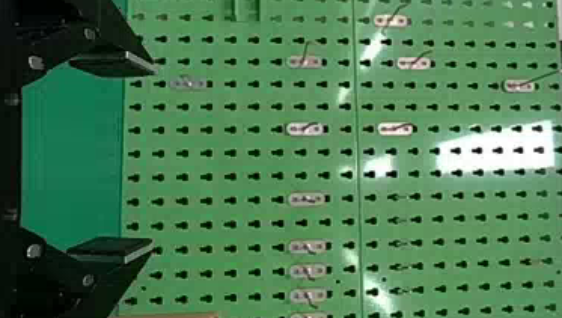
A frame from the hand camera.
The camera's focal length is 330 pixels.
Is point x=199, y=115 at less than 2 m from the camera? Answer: yes
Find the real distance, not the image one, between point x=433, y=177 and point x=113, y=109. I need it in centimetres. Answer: 78.2
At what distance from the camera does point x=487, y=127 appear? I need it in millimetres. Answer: 798
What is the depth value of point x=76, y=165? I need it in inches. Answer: 28.8
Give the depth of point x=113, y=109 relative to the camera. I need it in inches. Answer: 30.3
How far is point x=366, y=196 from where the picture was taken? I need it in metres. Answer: 0.790
